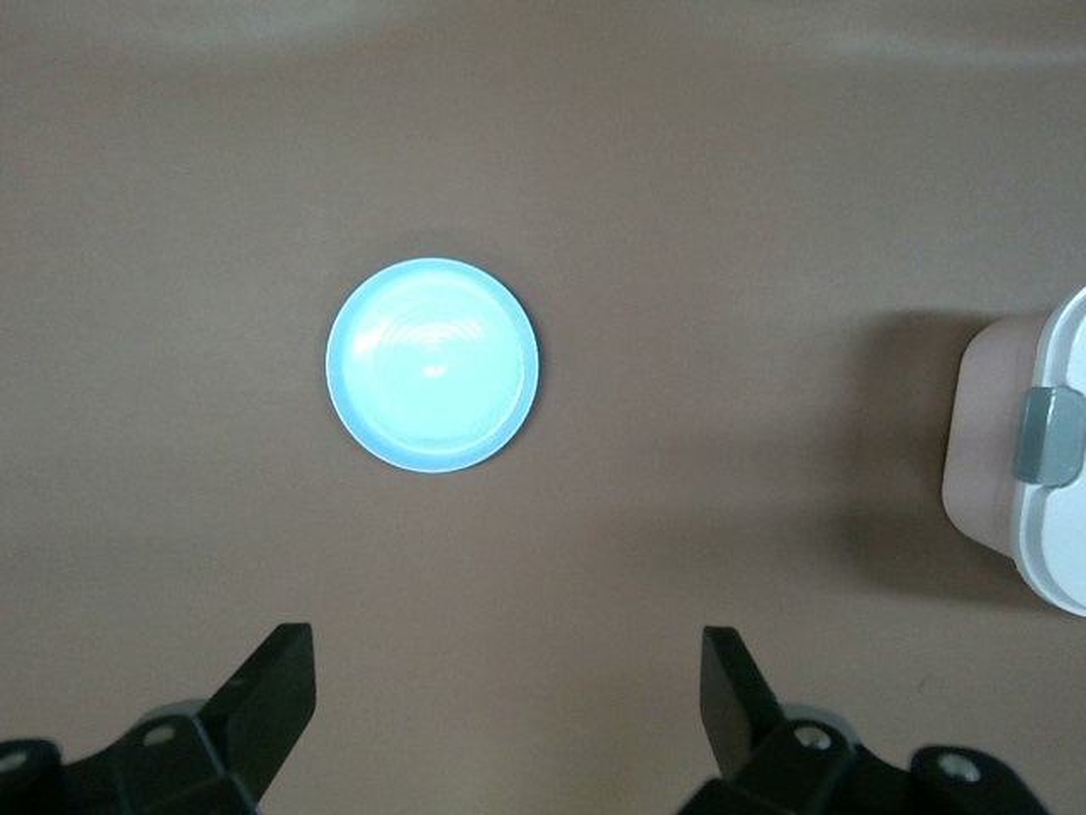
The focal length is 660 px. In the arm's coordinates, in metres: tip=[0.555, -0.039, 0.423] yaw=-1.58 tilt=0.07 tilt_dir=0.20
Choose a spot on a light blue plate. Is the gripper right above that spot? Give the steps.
Light blue plate: pixel (431, 369)
Spot straight below the gripper: (545, 472)
Gap right in the image ≈ -0.098 m
Gap up in the image ≈ 0.094 m
Image right, in the arm's axes = (cos(yaw), sin(yaw)) = (cos(-1.58), sin(-1.58)) = (-0.009, -1.000)
Image up, in the arm's axes = (-sin(yaw), cos(yaw)) = (1.000, -0.009)
Move = gap right × image right + gap up × image up = -0.098 × (-0.009, -1.000) + 0.094 × (1.000, -0.009) = (0.095, 0.097) m
Goal = tip + move = (0.555, -0.039) + (0.095, 0.097) = (0.650, 0.058) m
Length of the move = √(0.095² + 0.097²) = 0.136 m
Lined up (within 0.02 m)? 0.136 ≥ 0.02, so no
